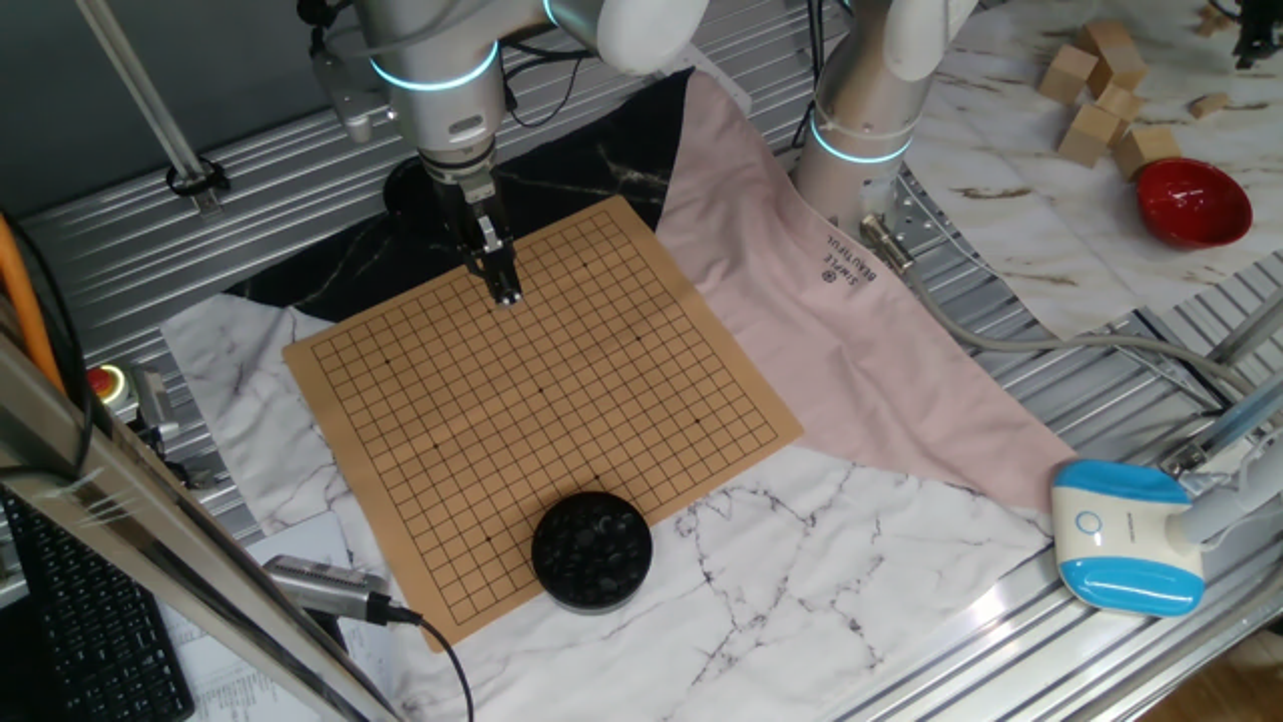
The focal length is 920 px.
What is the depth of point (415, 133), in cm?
75.6
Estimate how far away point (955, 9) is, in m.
0.93
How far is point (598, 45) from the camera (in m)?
0.66
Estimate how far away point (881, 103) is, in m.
1.03
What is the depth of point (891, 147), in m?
1.09
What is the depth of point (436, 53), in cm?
67.9
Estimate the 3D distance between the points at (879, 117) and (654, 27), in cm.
47.4
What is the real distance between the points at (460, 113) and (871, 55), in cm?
47.6
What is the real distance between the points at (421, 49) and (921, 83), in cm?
58.6
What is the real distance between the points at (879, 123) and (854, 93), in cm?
4.9
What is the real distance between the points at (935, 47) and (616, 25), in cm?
47.3
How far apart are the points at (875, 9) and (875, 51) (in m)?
0.05
